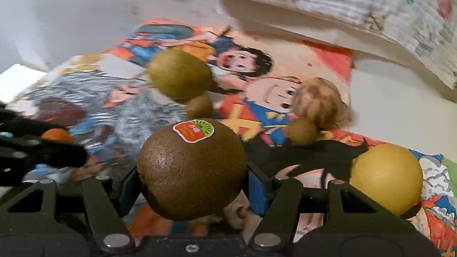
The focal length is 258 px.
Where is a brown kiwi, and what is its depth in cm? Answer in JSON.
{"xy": [191, 170], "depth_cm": 11.0}
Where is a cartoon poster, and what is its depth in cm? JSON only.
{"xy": [262, 88], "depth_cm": 30.0}
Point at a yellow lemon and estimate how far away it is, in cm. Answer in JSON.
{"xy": [385, 181], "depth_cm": 13.5}
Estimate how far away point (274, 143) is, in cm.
22.8
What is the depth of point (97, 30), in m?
0.591
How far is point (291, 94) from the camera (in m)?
0.286
